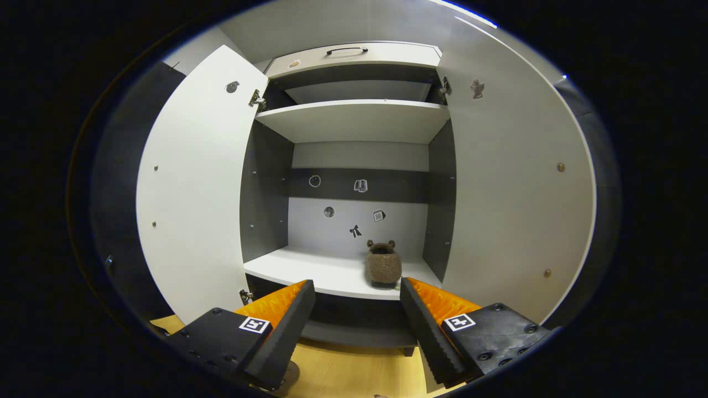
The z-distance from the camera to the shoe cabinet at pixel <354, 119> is 41.9 cm.
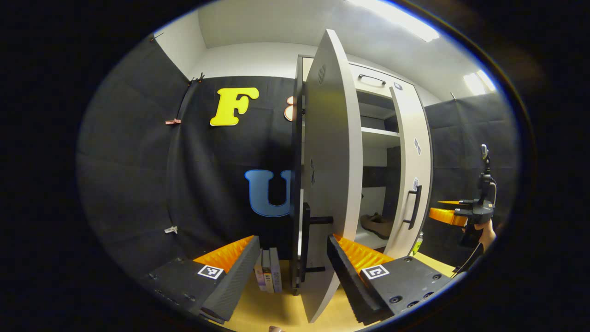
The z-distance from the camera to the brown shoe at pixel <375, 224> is 50.2 cm.
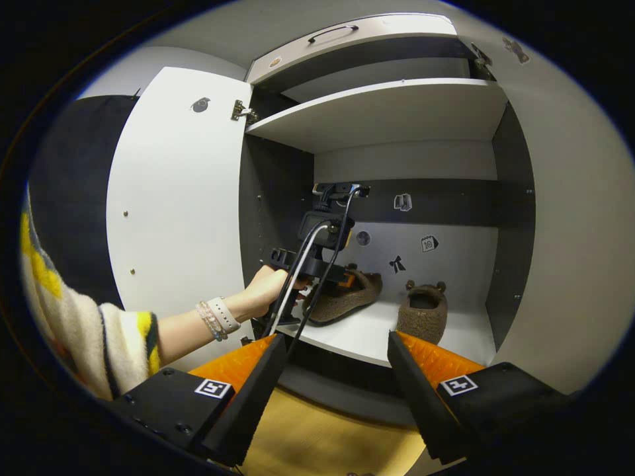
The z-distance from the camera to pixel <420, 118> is 30.6 cm.
